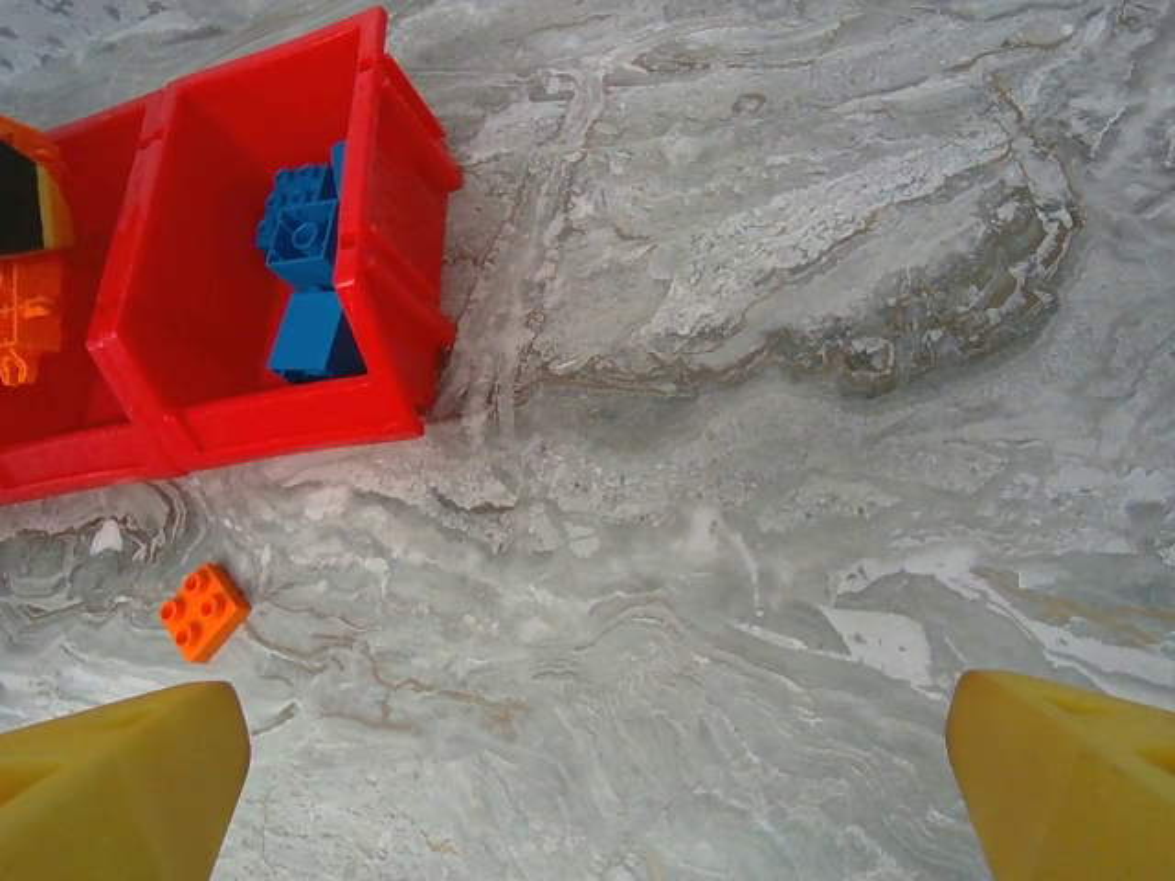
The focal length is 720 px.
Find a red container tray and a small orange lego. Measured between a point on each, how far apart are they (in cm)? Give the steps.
Red container tray: pixel (190, 301), depth ≈ 32.1 cm
Small orange lego: pixel (202, 615), depth ≈ 30.6 cm
Gap across the image ≈ 13.9 cm
Depth gap = 32.1 - 30.6 = 1.5 cm
Total distance = sqrt(gap across the image^2 + depth gap^2) = sqrt(13.9^2 + 1.5^2) = 14.0 cm
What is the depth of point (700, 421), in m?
0.28
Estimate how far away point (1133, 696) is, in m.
0.20
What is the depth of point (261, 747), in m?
0.29
